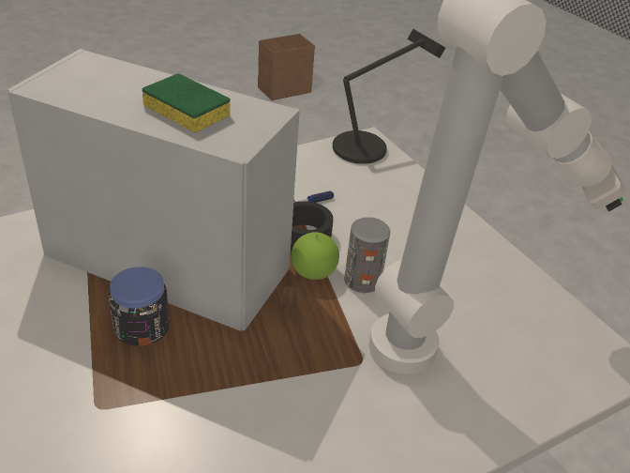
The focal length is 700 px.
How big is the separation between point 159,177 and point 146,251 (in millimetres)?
159

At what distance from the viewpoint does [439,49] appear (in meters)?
1.471

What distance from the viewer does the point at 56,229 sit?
1170 millimetres

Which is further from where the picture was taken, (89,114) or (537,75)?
(89,114)

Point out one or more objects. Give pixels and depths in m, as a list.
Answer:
- sponge (186, 102): 0.982 m
- can (366, 253): 1.154 m
- jar (139, 306): 1.029 m

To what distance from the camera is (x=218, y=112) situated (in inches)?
39.10

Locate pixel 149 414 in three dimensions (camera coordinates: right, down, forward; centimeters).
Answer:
(-23.5, 25.2, 98.8)

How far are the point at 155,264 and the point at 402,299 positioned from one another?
400 millimetres

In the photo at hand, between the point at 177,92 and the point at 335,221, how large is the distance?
470 millimetres

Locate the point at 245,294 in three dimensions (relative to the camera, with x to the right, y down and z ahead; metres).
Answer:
(-0.108, 0.089, 1.074)

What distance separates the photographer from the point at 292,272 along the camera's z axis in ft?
4.074

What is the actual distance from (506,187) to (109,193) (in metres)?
1.857

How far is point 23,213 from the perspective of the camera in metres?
1.316

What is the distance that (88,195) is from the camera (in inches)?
42.80

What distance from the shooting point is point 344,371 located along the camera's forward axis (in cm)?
107.6

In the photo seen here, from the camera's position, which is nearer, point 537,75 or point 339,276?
point 537,75

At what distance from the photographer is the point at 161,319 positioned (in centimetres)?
107.0

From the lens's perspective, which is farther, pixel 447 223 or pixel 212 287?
pixel 212 287
